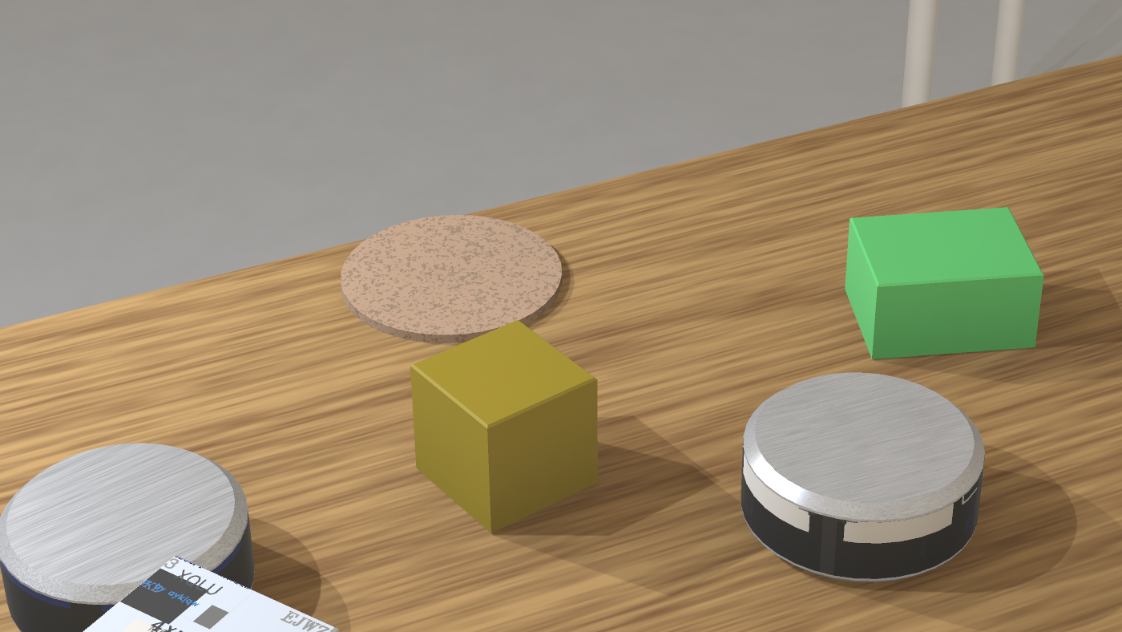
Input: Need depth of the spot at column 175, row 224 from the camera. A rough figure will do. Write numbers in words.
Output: Two hundred fifty-two centimetres.
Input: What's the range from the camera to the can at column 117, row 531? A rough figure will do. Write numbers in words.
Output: Seventy-eight centimetres.
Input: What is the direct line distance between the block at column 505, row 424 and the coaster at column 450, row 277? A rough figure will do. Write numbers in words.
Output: Seventeen centimetres.
